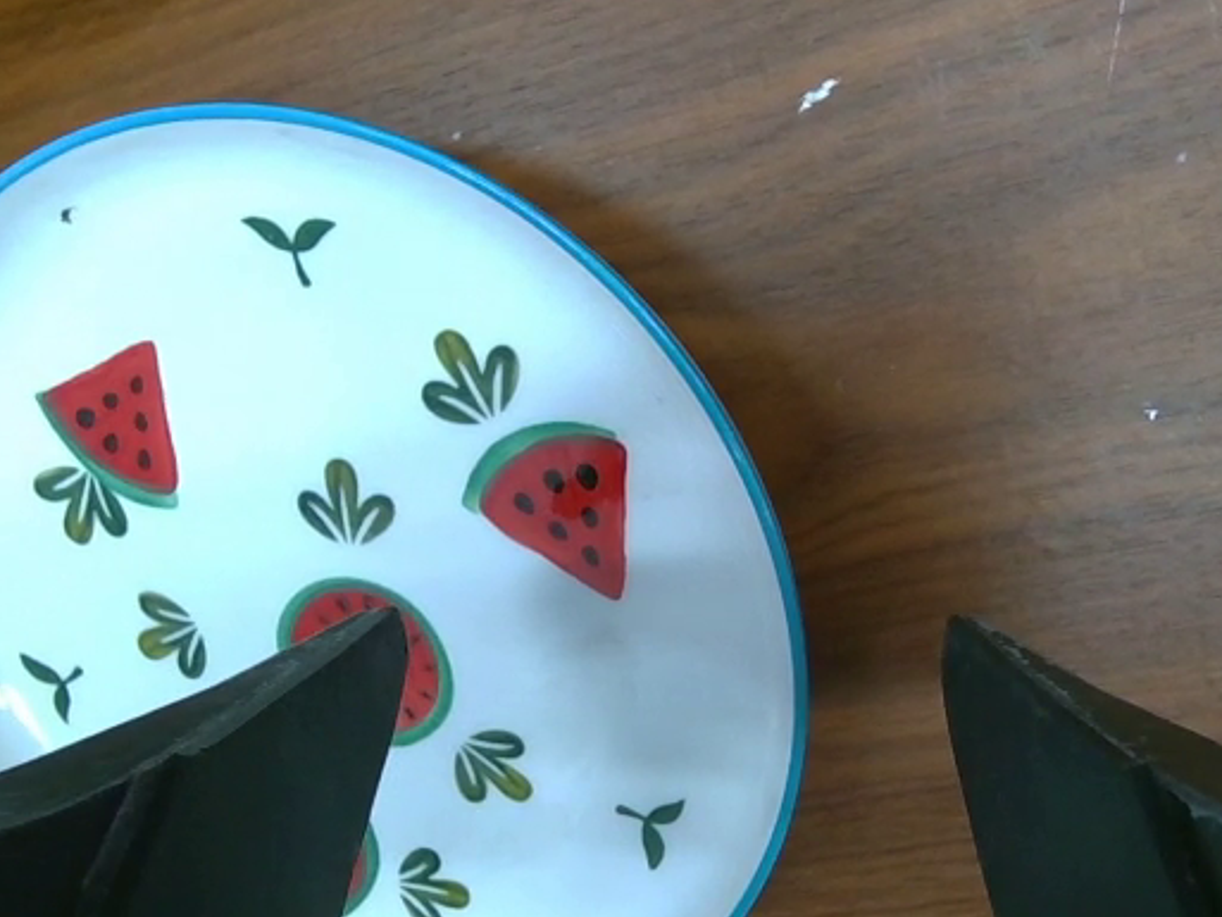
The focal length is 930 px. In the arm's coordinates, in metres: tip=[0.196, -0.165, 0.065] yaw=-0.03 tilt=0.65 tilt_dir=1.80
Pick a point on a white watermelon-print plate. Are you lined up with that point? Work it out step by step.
White watermelon-print plate: pixel (284, 377)
Where the gripper would land if lowered straight down: (701, 588)
Gap right in the image ≈ -0.085 m
Gap up in the image ≈ 0.037 m
Image right, in the arm's axes = (cos(yaw), sin(yaw)) = (cos(-0.03), sin(-0.03)) = (1.000, -0.030)
Image up, in the arm's axes = (-sin(yaw), cos(yaw)) = (0.030, 1.000)
Move = gap right × image right + gap up × image up = -0.085 × (1.000, -0.030) + 0.037 × (0.030, 1.000) = (-0.084, 0.040) m
New position = tip + move = (0.196, -0.165) + (-0.084, 0.040) = (0.112, -0.125) m
Distance to move = √((-0.084)² + 0.040²) = 0.093 m
Lined up (within 0.02 m)? 0.093 ≥ 0.02, so no
